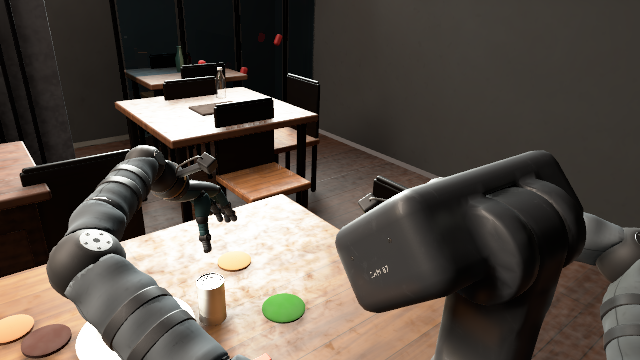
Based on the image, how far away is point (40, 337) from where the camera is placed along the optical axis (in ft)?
3.306

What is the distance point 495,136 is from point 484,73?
0.492 m

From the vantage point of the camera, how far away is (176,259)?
1.326 meters

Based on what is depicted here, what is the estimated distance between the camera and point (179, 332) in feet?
1.456

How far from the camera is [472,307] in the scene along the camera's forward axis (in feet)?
1.069

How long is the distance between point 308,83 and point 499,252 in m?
3.100

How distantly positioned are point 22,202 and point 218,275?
915mm

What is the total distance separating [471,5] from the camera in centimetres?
332.1

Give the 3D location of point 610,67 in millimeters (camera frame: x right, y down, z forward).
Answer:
(1792, -694, 2708)

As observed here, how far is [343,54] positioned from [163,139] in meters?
2.632

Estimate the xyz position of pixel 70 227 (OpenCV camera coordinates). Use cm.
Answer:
(-29.9, 5.7, 52.6)

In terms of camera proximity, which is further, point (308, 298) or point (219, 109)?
point (219, 109)

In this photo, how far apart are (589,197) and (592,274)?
60.2 cm

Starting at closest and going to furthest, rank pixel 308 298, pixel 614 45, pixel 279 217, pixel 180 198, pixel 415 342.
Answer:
pixel 180 198, pixel 415 342, pixel 308 298, pixel 279 217, pixel 614 45

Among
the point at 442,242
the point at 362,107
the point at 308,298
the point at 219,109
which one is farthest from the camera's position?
the point at 362,107

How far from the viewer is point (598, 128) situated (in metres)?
2.838

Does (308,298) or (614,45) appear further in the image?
(614,45)

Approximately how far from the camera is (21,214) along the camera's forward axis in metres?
1.567

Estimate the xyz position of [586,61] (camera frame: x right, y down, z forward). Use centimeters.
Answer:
(170.2, -75.7, 280.4)

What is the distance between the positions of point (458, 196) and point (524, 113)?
3.266 meters

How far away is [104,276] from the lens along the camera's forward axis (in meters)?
0.464

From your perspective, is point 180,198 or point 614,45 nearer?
point 180,198

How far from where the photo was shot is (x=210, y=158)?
28.22 inches
